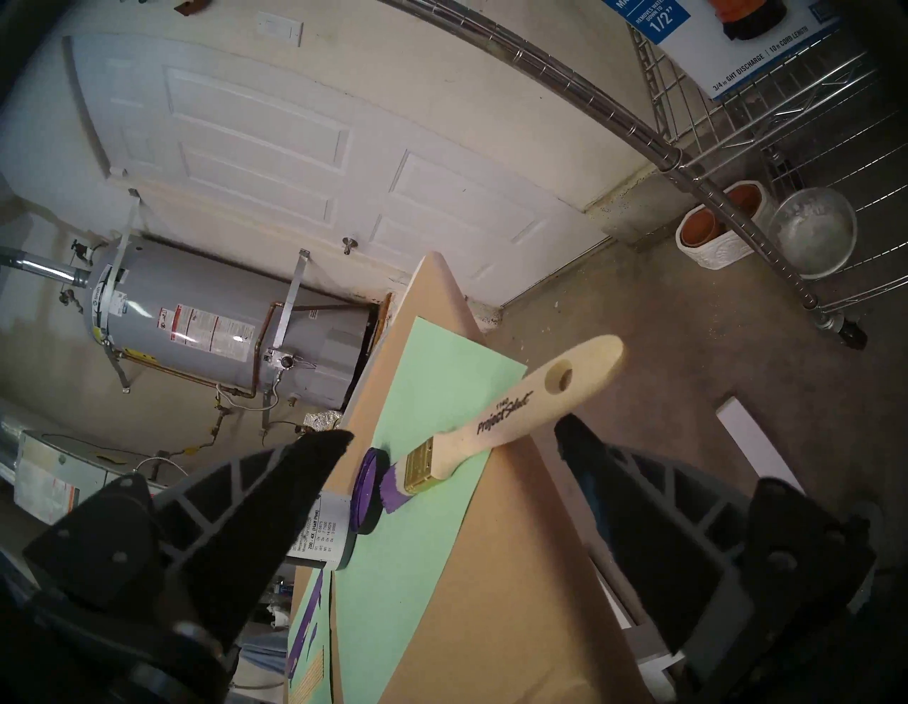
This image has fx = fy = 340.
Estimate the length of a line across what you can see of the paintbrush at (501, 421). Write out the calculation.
True size: about 1.8 cm
Edge pixels: (490, 403), (513, 440)
Apparent size = sqrt((513 - 490)^2 + (440 - 403)^2) = 44 px
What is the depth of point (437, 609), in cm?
14.2
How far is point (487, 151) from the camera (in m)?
0.95
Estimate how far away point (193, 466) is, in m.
1.74
